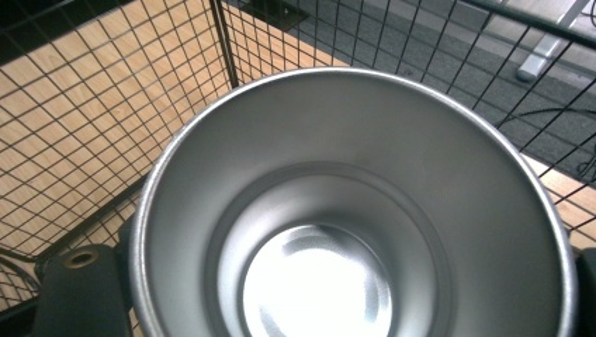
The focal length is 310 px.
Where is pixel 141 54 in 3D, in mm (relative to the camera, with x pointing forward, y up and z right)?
(348, 131, -179)

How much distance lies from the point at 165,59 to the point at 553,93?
1.470m

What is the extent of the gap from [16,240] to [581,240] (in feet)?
1.371

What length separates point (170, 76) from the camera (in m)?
0.324

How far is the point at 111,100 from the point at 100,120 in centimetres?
3.0

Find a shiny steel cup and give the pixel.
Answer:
(338, 232)

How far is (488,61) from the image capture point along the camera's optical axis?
1.360m

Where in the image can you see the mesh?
(85, 120)

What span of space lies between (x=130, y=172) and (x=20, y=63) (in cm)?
22.1

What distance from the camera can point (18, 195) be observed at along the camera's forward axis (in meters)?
0.249

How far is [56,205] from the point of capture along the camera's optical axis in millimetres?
242

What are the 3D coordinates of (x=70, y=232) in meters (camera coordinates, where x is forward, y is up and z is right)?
(0.224, -0.048, -0.168)

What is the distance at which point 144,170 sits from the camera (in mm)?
259

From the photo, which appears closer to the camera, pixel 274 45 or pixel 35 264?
pixel 35 264

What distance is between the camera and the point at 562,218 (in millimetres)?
230

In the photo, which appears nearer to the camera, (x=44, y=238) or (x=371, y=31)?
(x=44, y=238)

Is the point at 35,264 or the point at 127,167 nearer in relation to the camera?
the point at 35,264

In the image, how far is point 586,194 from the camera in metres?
0.243

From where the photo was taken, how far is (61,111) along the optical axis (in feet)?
0.978
